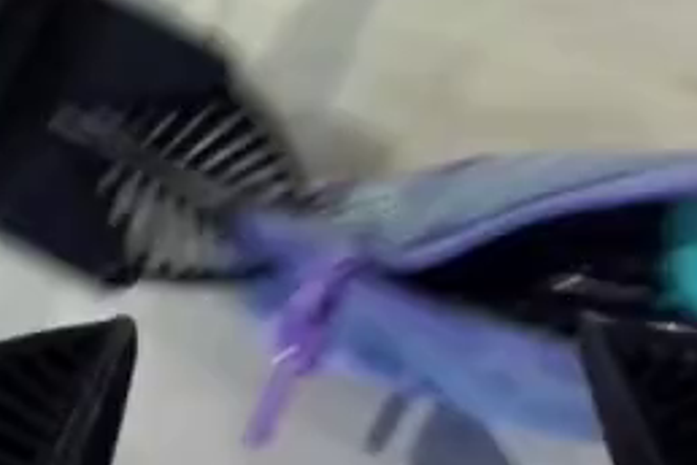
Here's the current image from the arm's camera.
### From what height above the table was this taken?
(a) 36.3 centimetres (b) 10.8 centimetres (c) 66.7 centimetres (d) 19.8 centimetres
a

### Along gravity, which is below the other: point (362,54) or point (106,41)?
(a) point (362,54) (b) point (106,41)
a

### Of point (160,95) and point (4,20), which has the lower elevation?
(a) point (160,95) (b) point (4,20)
a

